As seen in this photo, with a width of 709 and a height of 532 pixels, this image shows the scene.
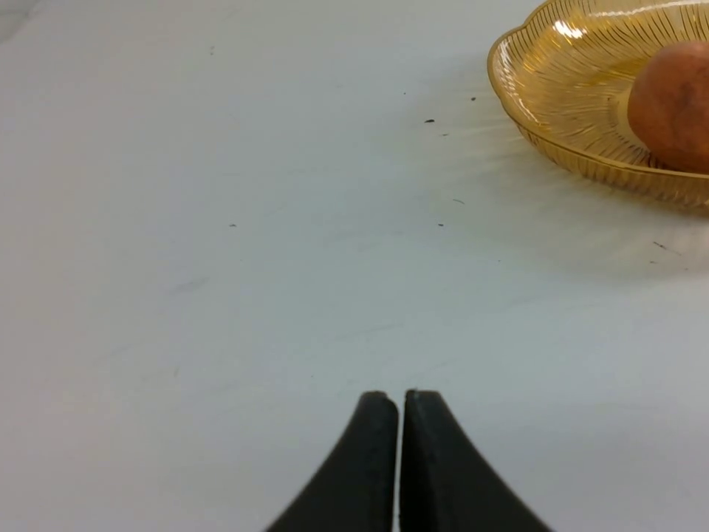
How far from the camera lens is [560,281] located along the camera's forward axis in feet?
1.00

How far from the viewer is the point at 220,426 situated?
27.0 cm

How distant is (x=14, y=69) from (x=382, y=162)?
1.237 ft

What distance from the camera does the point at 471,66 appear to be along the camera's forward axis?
1.575ft

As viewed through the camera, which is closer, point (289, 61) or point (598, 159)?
point (598, 159)

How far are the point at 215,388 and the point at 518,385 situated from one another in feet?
0.41

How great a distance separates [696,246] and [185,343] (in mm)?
242

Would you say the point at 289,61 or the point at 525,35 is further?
the point at 289,61

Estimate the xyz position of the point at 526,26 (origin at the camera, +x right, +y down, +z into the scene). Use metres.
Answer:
(0.108, -0.151, 0.418)

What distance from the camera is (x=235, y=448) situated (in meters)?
0.26

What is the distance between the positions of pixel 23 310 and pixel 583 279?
0.27 meters

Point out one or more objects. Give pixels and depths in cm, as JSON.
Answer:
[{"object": "amber plate", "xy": [574, 81], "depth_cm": 41.8}]

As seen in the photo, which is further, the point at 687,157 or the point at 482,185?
the point at 482,185

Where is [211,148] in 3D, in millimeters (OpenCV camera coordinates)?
(-93, -77, 441)

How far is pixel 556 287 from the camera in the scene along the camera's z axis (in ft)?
0.99

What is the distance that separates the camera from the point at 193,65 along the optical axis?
0.55m

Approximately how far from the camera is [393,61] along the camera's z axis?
0.50 m

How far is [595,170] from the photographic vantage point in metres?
0.32
